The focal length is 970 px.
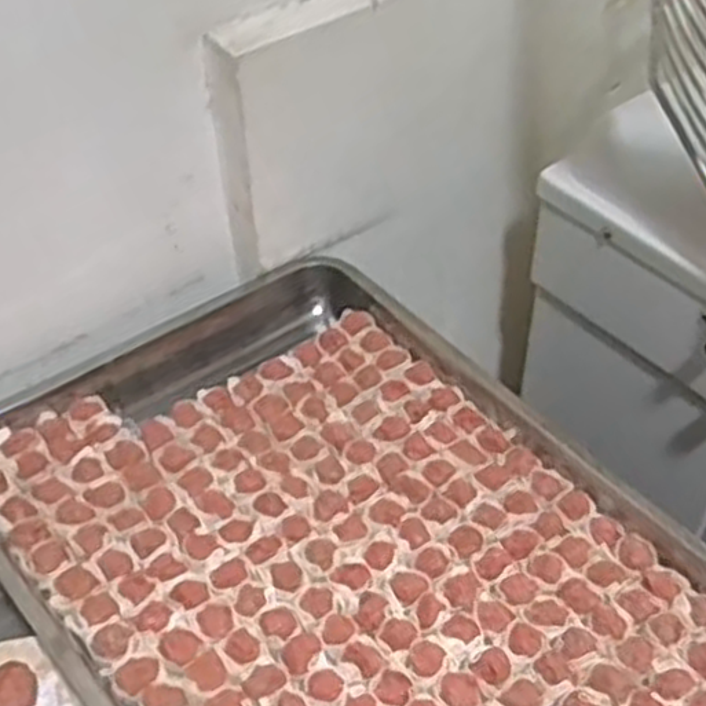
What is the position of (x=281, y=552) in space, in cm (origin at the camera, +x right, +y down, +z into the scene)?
(-5.1, 14.3, 68.5)

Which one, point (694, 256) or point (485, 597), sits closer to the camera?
point (485, 597)

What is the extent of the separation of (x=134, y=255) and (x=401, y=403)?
25.0 cm

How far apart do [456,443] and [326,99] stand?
11.45 inches

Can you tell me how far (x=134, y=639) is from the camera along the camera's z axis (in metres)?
0.632

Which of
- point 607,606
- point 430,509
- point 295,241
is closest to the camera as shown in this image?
point 607,606

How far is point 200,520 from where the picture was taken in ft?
2.319

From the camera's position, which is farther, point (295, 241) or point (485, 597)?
point (295, 241)

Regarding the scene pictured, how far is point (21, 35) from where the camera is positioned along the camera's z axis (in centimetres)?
68.2

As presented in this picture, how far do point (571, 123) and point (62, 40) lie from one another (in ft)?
1.800

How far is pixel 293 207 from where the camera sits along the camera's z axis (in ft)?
2.804

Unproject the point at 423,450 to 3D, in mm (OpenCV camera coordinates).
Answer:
(55, 77, 751)

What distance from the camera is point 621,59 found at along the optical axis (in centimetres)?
103.0

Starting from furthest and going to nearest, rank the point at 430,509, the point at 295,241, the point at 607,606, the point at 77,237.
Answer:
the point at 295,241 > the point at 77,237 > the point at 430,509 > the point at 607,606

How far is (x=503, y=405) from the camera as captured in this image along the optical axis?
2.535 feet

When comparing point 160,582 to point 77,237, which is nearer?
point 160,582

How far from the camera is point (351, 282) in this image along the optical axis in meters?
0.860

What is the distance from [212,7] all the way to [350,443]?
12.91 inches

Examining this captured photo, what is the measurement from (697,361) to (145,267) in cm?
49.3

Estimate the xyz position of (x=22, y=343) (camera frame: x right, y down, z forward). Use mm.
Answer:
(-259, -4, 800)

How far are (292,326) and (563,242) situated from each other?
27.5 cm

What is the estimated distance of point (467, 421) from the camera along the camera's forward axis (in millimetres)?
769

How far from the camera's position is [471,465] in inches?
29.08
